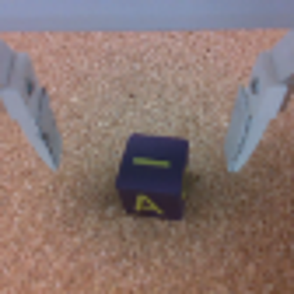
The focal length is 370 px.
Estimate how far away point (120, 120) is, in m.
0.26
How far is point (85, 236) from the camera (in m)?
0.21
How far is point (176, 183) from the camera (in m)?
0.19
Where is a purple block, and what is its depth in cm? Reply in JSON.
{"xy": [152, 180], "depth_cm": 18.9}
